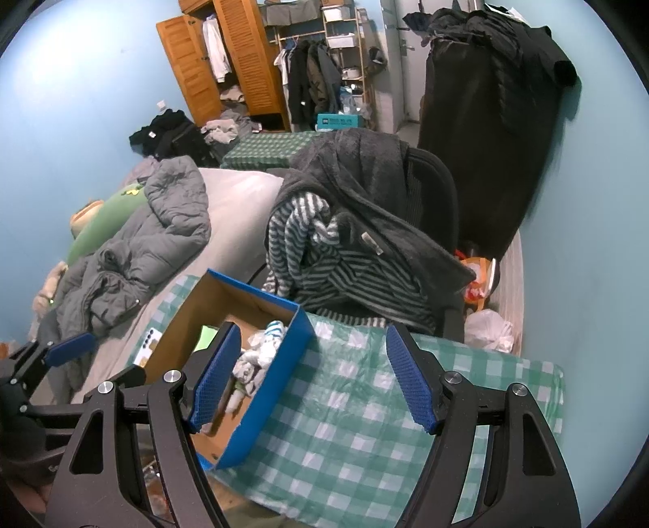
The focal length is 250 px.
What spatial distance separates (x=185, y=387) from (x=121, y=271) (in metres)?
1.194

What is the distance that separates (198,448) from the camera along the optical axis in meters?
0.295

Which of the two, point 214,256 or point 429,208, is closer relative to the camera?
point 429,208

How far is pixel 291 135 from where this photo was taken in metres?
1.787

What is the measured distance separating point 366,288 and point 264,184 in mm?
882

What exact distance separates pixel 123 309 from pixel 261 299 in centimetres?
82.2

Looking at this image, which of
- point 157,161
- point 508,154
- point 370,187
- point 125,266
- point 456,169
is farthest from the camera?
point 157,161

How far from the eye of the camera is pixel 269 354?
360mm

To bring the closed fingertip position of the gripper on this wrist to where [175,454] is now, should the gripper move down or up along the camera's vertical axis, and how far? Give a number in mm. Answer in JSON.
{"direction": "down", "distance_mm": 17}

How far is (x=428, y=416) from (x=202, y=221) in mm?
1170

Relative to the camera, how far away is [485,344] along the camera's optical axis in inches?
25.45

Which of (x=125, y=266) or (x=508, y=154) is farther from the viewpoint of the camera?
(x=125, y=266)

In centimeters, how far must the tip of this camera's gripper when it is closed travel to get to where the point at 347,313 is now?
59.1

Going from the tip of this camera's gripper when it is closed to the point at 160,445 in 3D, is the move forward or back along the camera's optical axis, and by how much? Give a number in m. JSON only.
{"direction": "back", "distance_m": 0.081}

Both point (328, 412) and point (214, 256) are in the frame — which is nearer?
point (328, 412)

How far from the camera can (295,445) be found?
1.125 ft

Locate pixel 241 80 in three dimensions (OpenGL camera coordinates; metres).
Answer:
(-0.691, 1.742, -1.861)

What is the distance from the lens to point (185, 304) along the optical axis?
43.7 cm

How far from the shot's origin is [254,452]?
0.341 metres

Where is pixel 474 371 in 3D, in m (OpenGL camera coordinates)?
(0.290, -0.196, -0.353)

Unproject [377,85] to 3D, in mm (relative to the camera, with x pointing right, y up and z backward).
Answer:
(590, 1645, -1842)

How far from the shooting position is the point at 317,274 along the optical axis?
25.87 inches

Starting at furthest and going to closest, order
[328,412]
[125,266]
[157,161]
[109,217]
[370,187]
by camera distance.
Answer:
[157,161], [109,217], [125,266], [370,187], [328,412]

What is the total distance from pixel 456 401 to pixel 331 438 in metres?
0.368

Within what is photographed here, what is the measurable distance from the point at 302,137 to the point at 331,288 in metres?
1.464

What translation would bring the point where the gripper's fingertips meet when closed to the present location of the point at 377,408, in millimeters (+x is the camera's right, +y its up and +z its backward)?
(105, -207, -231)

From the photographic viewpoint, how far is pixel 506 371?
0.332m
